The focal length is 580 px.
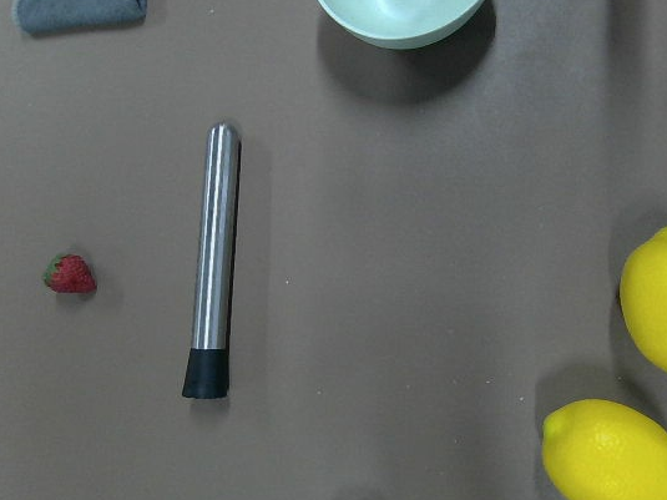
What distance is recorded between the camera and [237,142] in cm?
44.8

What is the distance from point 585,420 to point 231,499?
256 mm

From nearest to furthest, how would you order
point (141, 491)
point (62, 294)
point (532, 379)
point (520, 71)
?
1. point (532, 379)
2. point (520, 71)
3. point (141, 491)
4. point (62, 294)

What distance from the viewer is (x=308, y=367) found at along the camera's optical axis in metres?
0.423

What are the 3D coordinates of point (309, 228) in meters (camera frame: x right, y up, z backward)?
(-0.018, 0.016, -0.436)

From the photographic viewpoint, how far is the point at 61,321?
0.480 m

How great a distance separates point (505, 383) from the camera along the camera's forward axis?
38.8cm

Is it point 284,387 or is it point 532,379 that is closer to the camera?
point 532,379

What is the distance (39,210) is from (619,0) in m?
0.482

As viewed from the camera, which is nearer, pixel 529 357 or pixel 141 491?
pixel 529 357

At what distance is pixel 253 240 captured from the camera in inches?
17.55

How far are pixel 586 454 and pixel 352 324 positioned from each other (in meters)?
0.174

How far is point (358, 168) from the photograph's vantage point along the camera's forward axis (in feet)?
1.417

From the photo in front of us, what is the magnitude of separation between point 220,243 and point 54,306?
0.534 ft

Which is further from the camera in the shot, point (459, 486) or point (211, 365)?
point (211, 365)

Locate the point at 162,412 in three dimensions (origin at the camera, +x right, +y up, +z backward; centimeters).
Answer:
(-13.1, -12.5, -44.8)

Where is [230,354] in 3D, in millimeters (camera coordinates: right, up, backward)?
(-78, -79, -439)

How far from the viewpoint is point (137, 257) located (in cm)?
46.9

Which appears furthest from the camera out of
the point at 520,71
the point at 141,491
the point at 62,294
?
the point at 62,294

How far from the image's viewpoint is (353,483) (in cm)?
40.5

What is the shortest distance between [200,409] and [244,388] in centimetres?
4.0

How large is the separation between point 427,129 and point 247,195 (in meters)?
0.146

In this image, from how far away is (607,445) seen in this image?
31.7cm
